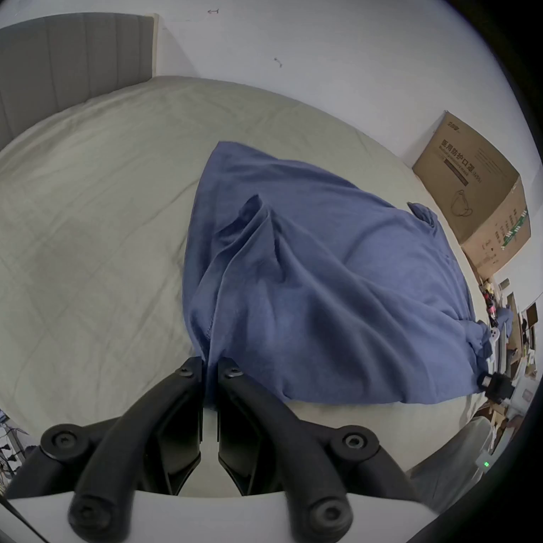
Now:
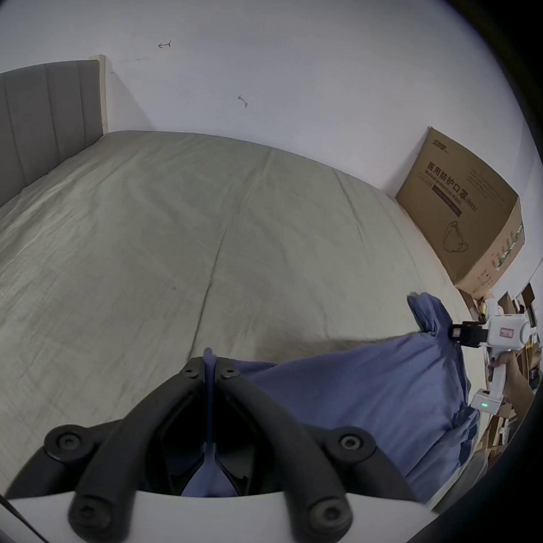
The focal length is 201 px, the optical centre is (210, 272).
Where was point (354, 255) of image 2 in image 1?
[361, 162]
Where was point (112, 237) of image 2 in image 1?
[183, 111]
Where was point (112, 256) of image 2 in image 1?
[185, 116]
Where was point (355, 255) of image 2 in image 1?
[362, 163]
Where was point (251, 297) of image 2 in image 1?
[283, 145]
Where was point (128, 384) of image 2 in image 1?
[200, 155]
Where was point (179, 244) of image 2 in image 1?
[233, 119]
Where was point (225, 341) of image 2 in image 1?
[267, 153]
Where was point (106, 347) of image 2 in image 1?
[184, 141]
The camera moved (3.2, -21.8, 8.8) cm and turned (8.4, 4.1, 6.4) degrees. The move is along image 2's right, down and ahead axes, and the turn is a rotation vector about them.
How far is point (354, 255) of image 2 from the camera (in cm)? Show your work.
In image 1: (361, 162)
Lens distortion: too large to triangulate
Depth ≈ 32.3 cm
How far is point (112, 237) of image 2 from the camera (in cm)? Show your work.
In image 1: (183, 111)
Lens distortion: too large to triangulate
Depth ≈ 27.3 cm
